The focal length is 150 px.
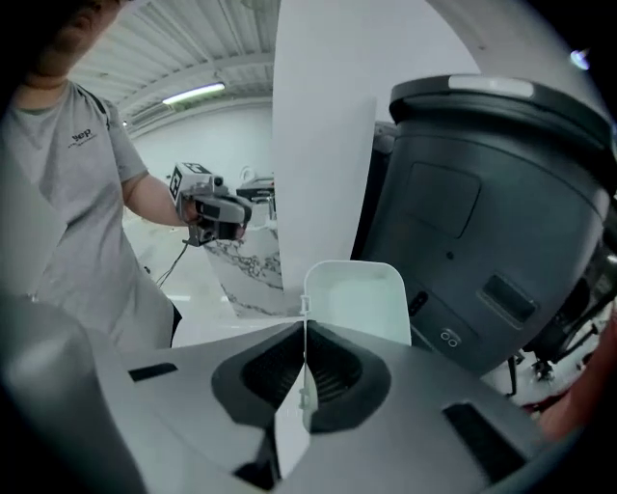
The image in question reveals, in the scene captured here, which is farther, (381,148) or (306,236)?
(381,148)

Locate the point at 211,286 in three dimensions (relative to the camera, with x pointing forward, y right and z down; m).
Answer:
(1.430, -1.086, 0.417)

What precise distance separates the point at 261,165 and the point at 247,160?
1.267ft

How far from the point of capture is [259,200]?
2.741ft

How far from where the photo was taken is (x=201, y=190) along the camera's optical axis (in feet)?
0.68

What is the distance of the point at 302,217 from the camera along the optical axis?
38.3cm

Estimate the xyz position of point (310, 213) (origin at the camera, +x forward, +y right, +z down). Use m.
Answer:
(0.380, 0.006, -0.093)

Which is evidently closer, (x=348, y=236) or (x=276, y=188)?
(x=276, y=188)

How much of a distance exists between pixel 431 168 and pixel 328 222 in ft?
0.91

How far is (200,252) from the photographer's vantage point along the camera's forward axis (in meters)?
1.82

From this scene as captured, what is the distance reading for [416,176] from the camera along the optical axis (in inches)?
9.83

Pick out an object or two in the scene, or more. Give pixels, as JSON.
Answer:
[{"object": "soap dish", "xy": [356, 302]}]

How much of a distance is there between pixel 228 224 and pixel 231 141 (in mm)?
4001

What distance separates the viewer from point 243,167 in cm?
319.8

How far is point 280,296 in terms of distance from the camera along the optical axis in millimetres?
1012

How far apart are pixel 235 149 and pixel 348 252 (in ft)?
12.99

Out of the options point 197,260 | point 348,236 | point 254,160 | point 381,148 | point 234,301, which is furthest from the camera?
point 254,160

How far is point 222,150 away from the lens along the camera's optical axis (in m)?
2.89
